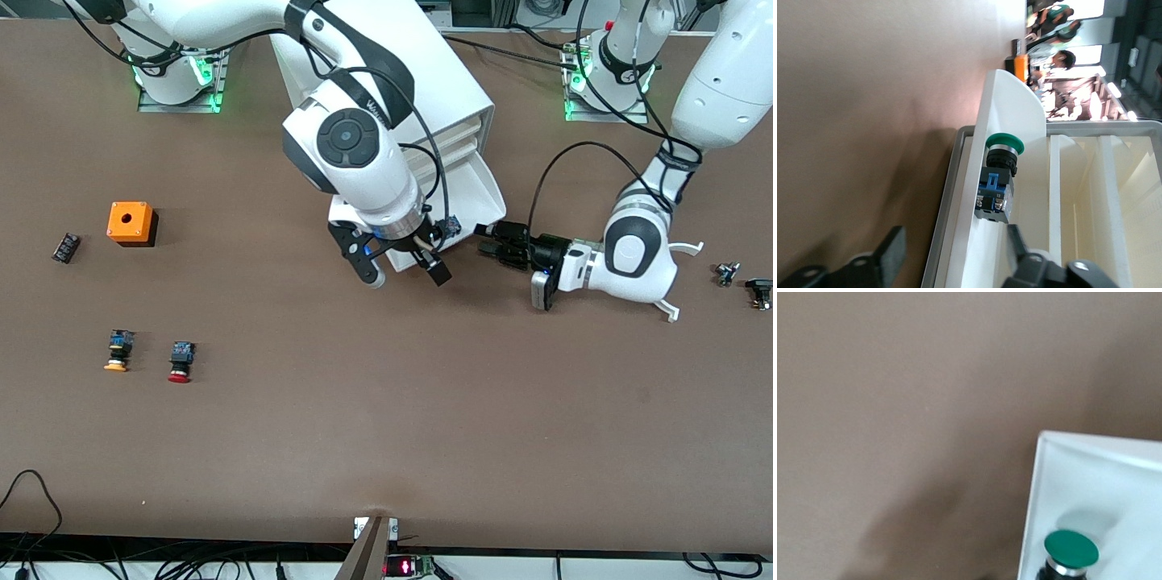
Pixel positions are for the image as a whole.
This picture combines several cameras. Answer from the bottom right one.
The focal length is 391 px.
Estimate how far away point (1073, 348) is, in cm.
32.3
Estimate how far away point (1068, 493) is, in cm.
27.4
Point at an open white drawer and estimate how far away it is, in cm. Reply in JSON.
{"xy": [1143, 509], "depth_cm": 26.7}
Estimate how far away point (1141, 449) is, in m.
0.230
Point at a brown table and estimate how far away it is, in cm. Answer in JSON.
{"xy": [821, 368], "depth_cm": 36.6}
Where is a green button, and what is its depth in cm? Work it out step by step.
Position in the image: (1068, 564)
Endpoints: (1045, 538), (1096, 560)
Apparent span = sqrt((1096 - 1045)^2 + (560 - 538)^2) = 56 px
True span ≈ 3.7 cm
Depth = focal length * true span / apparent span = 391 * 3.7 / 56 = 25.8 cm
